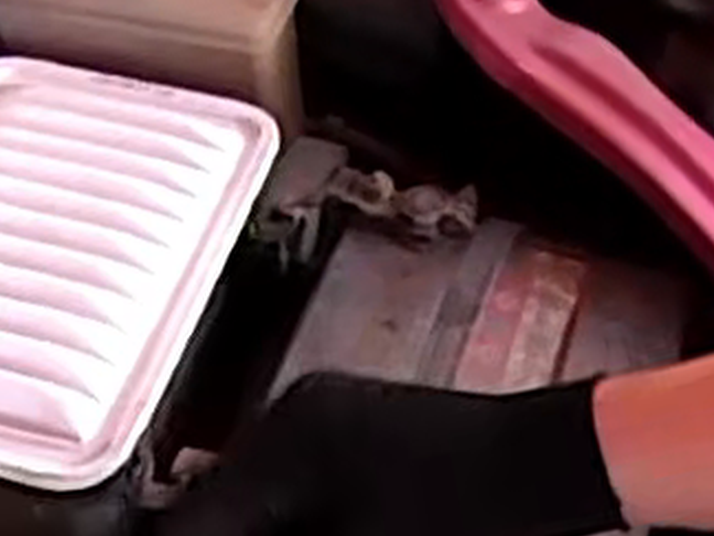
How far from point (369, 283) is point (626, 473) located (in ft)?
0.734

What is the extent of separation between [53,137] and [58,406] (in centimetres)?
13.9

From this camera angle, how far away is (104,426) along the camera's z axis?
567 millimetres

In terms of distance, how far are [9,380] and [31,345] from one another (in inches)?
0.68

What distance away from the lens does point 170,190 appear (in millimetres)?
647

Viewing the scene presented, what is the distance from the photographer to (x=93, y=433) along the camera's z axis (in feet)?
1.856

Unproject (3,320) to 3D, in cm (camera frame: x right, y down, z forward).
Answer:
(-13.9, 2.0, 58.8)

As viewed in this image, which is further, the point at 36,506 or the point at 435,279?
the point at 435,279

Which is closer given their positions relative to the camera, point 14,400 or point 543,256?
point 14,400

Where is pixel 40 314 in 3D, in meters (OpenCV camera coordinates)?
(-0.126, 0.018, 0.592)

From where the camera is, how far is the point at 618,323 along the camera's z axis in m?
0.655

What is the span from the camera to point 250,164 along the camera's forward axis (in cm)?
67.1

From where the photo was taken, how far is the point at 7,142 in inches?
25.38

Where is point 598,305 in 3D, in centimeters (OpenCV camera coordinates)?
(10.7, 1.6, 66.3)

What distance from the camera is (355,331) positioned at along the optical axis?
25.51 inches

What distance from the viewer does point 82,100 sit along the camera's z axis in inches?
26.55

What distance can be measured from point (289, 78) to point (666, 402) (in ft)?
1.038

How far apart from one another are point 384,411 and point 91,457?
0.430ft

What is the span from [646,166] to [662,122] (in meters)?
0.021

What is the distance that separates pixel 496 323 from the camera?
0.660 m
